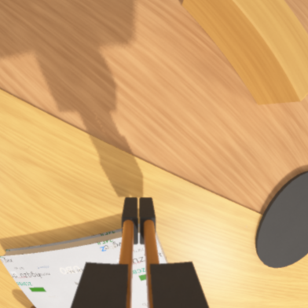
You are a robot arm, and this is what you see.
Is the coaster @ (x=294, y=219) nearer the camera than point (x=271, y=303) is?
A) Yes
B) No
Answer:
A
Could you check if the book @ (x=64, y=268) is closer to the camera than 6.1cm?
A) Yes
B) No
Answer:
B
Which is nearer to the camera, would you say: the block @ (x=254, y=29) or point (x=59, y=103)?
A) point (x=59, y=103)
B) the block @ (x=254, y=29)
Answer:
B
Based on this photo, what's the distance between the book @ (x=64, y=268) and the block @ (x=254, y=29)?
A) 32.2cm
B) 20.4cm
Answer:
B
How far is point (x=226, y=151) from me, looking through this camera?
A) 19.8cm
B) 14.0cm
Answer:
B
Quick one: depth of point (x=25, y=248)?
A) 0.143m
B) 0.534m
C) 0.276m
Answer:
A
